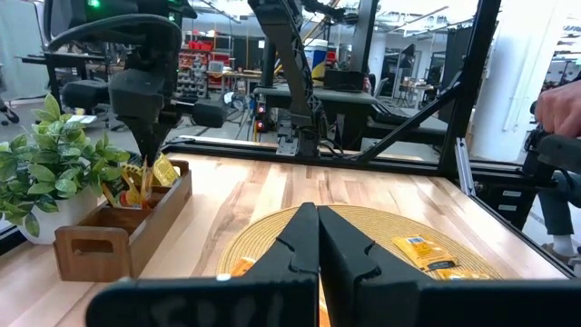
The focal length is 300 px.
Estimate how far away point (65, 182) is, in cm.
35.3
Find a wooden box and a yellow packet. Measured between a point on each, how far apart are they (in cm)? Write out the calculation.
Wooden box: pixel (105, 248), depth ≈ 32.6 cm
Yellow packet: pixel (427, 253), depth ≈ 31.9 cm
Difference across the image ≈ 35.6 cm
Depth difference = 32.6 - 31.9 = 0.7 cm
Straight-line distance = sqrt(difference across the image^2 + depth difference^2) = sqrt(35.6^2 + 0.7^2) = 35.6 cm
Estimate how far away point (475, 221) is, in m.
0.550
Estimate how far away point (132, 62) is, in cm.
33.0
